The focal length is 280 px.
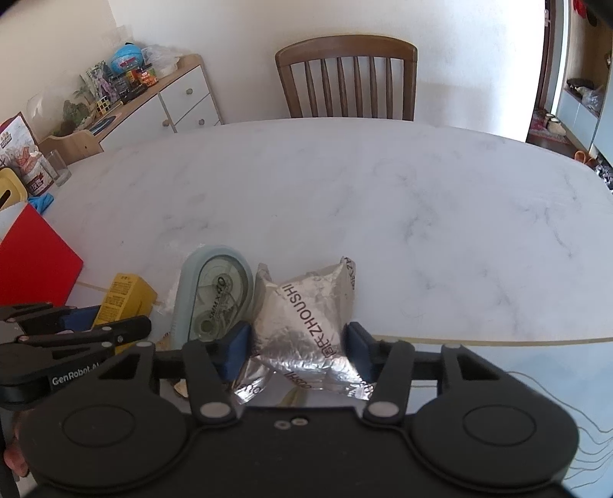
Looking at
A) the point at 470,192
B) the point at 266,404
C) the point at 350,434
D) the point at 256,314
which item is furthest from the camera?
the point at 470,192

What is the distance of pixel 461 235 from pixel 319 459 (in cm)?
22.1

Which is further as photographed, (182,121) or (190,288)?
(182,121)

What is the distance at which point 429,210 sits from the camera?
23.3 cm

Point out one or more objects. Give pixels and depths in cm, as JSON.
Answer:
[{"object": "tape dispenser", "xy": [215, 299], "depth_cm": 16.6}, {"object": "silver foil pouch", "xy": [307, 326], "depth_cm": 13.5}]

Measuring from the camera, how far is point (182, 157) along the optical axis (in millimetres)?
372

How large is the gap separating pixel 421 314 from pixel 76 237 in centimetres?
43.7

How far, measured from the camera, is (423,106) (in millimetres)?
873

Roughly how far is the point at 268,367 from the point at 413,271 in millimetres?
128

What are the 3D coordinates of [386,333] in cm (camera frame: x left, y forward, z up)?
(-5.6, 17.7, -4.7)

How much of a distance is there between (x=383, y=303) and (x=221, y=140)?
1.071 feet

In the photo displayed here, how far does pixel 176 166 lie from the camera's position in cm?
36.0

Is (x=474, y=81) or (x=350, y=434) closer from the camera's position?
(x=350, y=434)

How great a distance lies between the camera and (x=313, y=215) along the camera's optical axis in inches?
9.88

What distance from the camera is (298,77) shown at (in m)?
0.816

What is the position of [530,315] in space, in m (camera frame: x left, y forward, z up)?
(-0.170, 0.158, -0.040)

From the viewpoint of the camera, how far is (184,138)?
415 millimetres

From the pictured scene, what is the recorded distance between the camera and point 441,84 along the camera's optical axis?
782 millimetres
